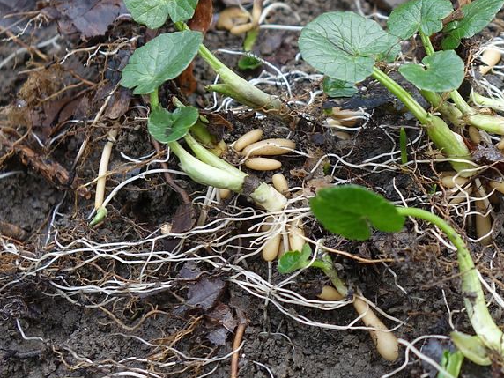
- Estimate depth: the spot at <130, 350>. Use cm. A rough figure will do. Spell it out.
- twenty-eight centimetres
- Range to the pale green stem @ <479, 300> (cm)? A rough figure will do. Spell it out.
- twenty-six centimetres
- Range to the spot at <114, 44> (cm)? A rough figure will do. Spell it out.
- thirty centimetres
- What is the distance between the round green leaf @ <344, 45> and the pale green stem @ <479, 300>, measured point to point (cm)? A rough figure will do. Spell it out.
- seven centimetres
